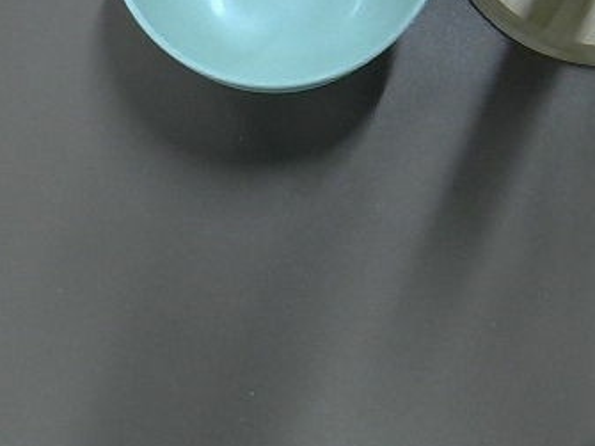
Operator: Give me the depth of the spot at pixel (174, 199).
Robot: 0.374 meters
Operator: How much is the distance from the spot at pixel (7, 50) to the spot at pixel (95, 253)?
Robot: 0.105 meters
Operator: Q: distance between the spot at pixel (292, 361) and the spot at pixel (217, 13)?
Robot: 0.160 meters
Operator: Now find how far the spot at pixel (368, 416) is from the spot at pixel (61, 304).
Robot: 0.147 meters
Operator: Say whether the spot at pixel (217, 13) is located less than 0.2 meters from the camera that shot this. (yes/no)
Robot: No
